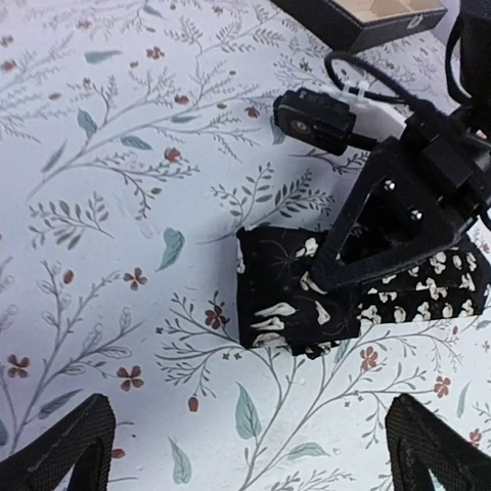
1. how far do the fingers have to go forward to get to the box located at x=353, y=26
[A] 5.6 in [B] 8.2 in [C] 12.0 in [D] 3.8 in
C
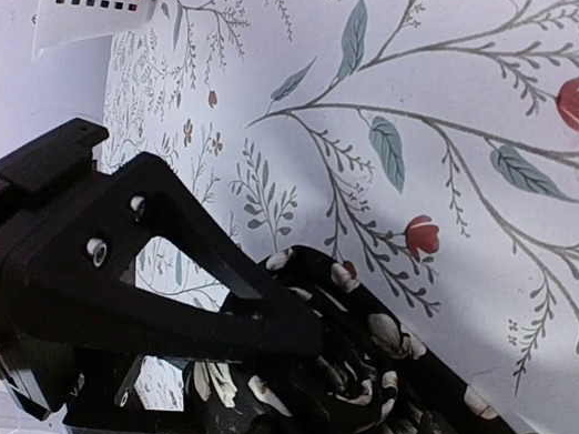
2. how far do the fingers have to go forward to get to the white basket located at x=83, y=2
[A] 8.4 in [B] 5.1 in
A
